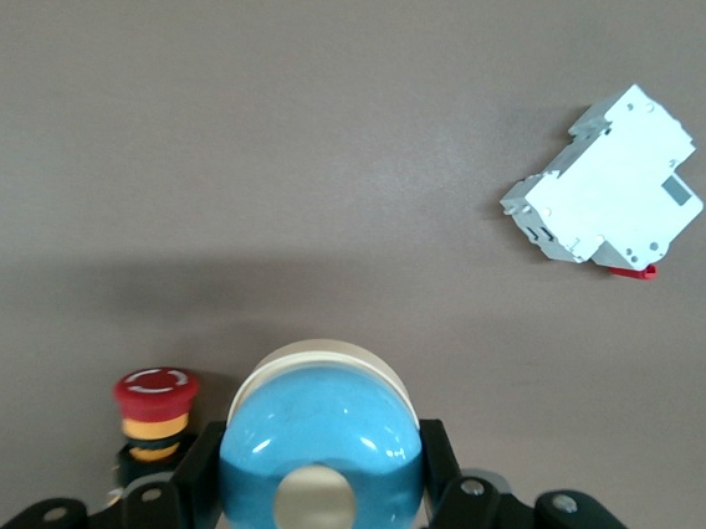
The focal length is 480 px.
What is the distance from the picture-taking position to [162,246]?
0.810 feet

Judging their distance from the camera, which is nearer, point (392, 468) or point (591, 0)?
point (392, 468)

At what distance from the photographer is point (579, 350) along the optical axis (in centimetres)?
26.0

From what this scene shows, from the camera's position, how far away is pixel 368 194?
24.9 cm

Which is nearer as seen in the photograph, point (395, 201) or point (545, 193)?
point (545, 193)

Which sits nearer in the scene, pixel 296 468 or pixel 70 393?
pixel 296 468

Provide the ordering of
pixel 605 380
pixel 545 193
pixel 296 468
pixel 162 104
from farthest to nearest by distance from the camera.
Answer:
pixel 605 380, pixel 162 104, pixel 545 193, pixel 296 468

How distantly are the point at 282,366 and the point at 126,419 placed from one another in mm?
124

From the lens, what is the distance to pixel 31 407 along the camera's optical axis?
25.0 centimetres

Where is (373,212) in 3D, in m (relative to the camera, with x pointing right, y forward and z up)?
(0.011, 0.250, 0.027)

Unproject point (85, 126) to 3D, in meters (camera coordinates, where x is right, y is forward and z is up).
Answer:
(-0.134, 0.241, 0.070)

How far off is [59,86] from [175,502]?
8.66 inches

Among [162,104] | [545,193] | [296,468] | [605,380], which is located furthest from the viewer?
[605,380]

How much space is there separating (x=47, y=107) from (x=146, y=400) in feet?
0.503

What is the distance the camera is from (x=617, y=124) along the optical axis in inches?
8.57

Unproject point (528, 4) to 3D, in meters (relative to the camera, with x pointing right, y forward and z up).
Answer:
(0.090, 0.245, 0.134)

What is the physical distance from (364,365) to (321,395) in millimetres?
23

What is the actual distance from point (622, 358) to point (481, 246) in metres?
0.101

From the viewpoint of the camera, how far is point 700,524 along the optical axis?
27.0 cm

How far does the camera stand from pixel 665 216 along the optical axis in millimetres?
222

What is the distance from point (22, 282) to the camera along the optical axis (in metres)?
0.245

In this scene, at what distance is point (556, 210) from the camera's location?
219 millimetres

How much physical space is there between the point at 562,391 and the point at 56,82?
30.8 cm
